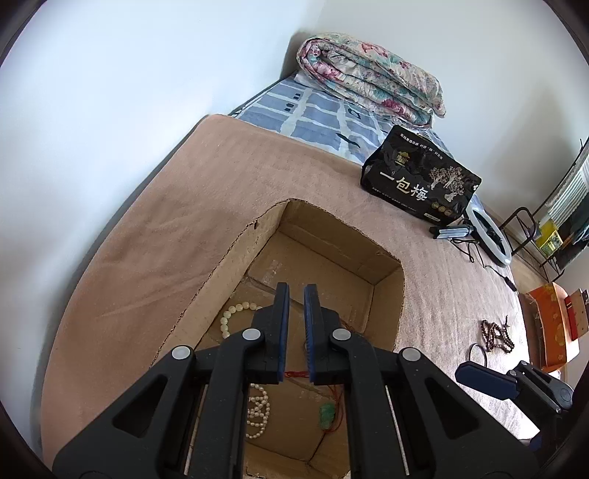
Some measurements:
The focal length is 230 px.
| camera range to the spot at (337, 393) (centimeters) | 19.2 |
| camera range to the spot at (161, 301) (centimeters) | 20.0 |
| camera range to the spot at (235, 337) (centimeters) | 7.7 |
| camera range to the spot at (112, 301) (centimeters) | 17.6 |
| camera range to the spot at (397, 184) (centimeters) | 40.1 |
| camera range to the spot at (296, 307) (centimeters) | 24.4 |
